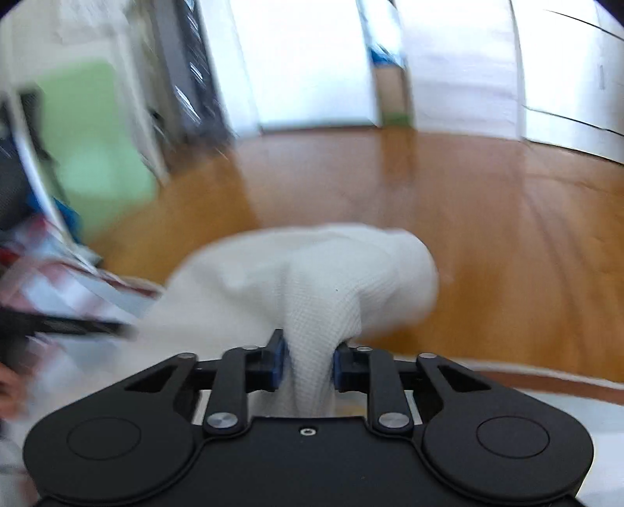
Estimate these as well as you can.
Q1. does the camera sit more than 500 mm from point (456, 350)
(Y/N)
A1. N

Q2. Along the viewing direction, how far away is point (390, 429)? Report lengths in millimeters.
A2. Approx. 54 mm

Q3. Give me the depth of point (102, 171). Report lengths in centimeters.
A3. Approx. 70 cm

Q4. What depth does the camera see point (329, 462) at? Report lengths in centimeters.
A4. Approx. 5 cm

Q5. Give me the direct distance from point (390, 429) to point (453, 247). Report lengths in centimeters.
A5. Approx. 35 cm

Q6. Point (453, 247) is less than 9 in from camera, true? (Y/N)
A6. N

